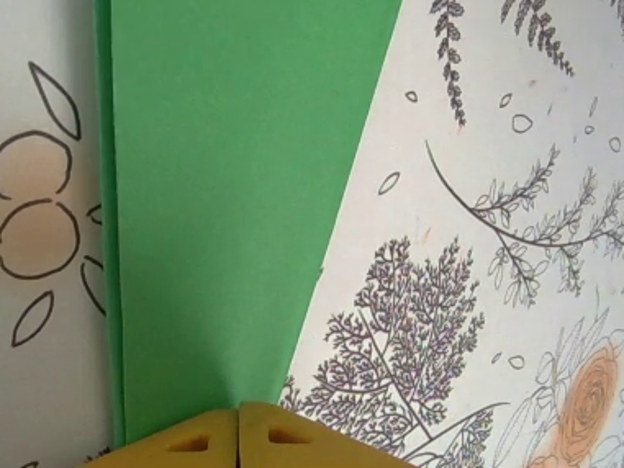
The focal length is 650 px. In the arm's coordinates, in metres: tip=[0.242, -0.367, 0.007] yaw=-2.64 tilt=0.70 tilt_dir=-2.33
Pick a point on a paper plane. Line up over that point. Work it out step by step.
Paper plane: pixel (248, 103)
Going straight down, the gripper lands at: (226, 433)
Gap right in the picture ≈ 0.001 m
Gap up in the picture ≈ 0.048 m
Picture right, in the arm's axes = (cos(yaw), sin(yaw)) = (cos(-2.64), sin(-2.64)) = (-0.877, -0.481)
Picture up, in the arm's axes = (-sin(yaw), cos(yaw)) = (0.481, -0.877)
Move = gap right × picture right + gap up × picture up = 0.001 × (-0.877, -0.481) + 0.048 × (0.481, -0.877) = (0.022, -0.043) m
New position = tip + move = (0.242, -0.367) + (0.022, -0.043) = (0.264, -0.410) m
Length of the move = √(0.022² + (-0.043)²) = 0.048 m
Already lined up (within 0.02 m)? 0.048 ≥ 0.02, so no
